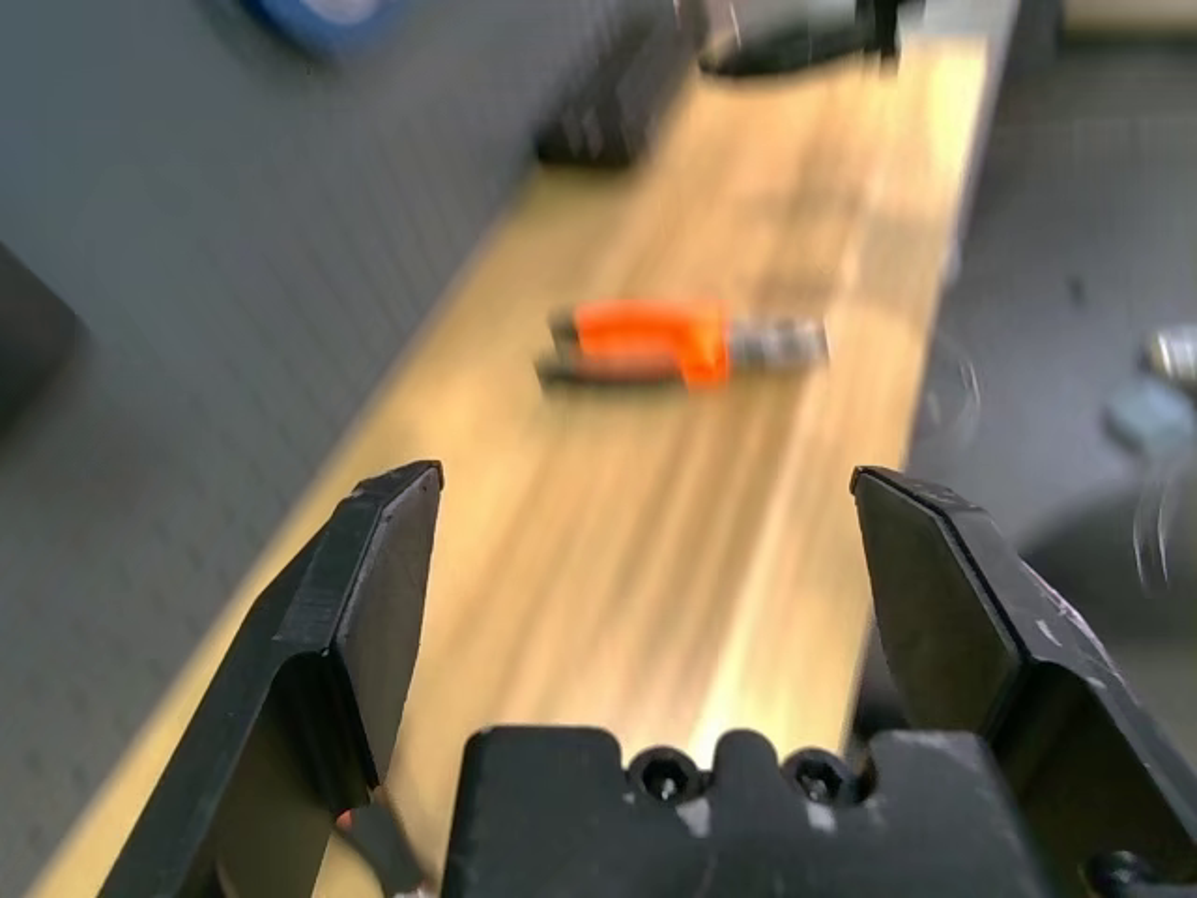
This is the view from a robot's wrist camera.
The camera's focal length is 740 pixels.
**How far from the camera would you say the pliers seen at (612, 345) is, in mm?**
417 mm

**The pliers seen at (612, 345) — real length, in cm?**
15.0 cm

